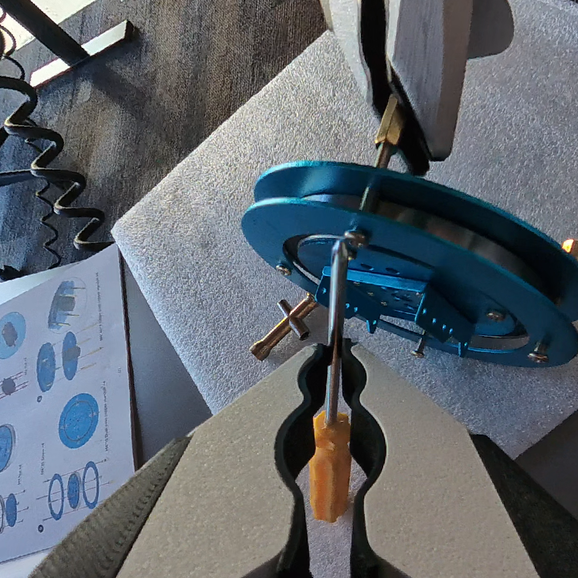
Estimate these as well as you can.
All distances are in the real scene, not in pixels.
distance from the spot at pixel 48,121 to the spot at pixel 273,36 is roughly 108.9 cm
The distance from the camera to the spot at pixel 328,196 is 13.1 cm.
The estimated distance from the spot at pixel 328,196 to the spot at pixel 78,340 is 29.7 cm.
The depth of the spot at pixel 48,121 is 216.0 cm.
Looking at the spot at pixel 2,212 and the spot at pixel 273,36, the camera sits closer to the spot at pixel 273,36.
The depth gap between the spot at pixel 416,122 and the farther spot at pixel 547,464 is 3.8 cm.
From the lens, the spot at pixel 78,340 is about 36.7 cm away.
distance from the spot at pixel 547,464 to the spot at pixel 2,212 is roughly 234.0 cm
